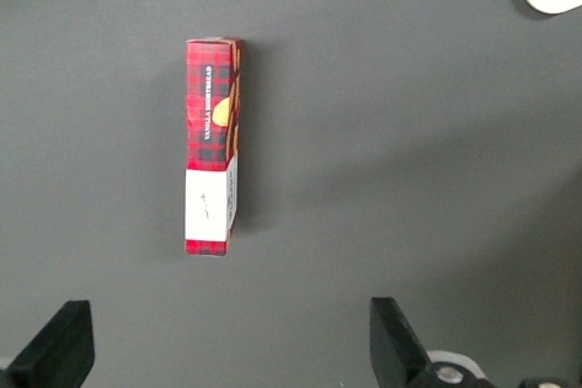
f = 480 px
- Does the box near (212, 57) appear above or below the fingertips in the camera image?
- Above
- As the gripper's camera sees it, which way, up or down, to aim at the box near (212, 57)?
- Up
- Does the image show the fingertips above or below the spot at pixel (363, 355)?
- Above
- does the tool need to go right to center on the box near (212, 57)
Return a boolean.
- False
